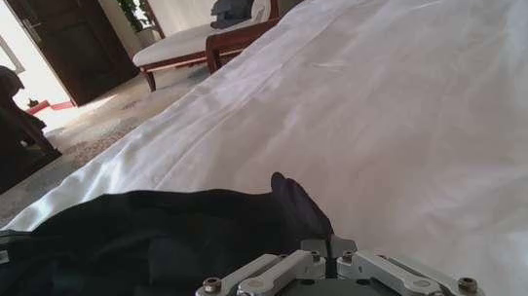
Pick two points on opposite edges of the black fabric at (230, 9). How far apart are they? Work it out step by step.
Real size ≈ 34.2 cm
Opposite edges: (216, 15), (252, 0)
Apparent size = sqrt((252 - 216)^2 + (15 - 0)^2) = 39 px
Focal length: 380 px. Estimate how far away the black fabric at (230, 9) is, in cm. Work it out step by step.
Depth = focal length * real size / apparent size = 380 * 34.2 / 39 = 333.2 cm
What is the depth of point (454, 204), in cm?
30.7
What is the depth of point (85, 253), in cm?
30.0
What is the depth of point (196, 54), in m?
3.27
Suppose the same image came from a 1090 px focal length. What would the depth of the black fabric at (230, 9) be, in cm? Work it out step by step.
Depth = focal length * real size / apparent size = 1090 * 34.2 / 39 = 955.8 cm
